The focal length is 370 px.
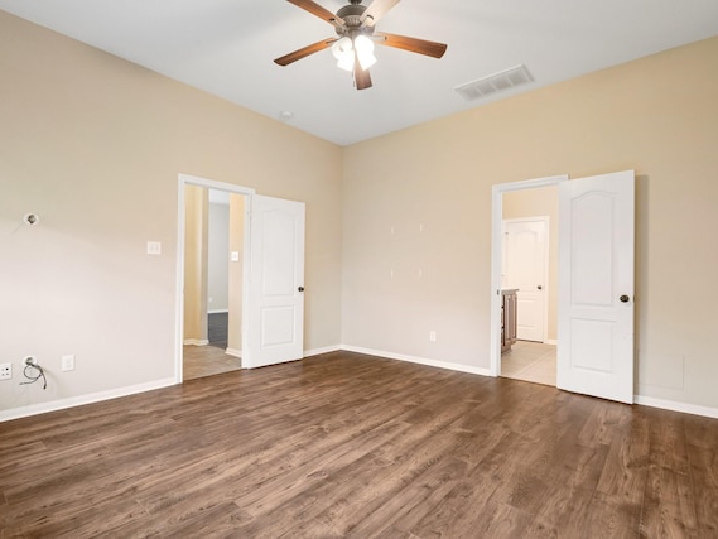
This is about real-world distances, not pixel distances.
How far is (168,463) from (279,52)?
3.38 metres

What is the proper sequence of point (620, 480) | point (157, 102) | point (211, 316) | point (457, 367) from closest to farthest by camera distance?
point (620, 480) → point (157, 102) → point (457, 367) → point (211, 316)

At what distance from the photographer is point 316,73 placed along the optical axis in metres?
3.70

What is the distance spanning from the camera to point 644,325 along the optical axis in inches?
132

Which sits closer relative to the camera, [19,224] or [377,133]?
[19,224]

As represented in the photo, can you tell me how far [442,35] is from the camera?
121 inches

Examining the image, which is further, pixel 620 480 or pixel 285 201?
pixel 285 201

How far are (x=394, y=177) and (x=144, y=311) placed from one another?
3.50m

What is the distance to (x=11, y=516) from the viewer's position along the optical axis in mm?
1752

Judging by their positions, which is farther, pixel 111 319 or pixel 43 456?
pixel 111 319

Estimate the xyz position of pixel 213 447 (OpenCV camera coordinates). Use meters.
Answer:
(-0.98, 1.21, 2.49)

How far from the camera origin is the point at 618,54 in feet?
10.9

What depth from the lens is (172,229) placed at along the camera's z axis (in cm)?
386

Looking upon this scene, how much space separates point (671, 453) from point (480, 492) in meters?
1.50

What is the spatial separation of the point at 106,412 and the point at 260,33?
342 centimetres

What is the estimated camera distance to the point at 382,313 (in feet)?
17.4

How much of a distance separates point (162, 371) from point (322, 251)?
2644 millimetres

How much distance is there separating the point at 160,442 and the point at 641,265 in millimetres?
4246

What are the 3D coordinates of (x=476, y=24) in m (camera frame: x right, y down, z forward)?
(0.94, -1.95, 2.92)

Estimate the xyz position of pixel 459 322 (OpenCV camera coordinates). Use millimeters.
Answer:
(1244, 654, 4517)

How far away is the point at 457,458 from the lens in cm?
235

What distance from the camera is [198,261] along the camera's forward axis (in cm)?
603

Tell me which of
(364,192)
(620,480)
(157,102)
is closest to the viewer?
(620,480)
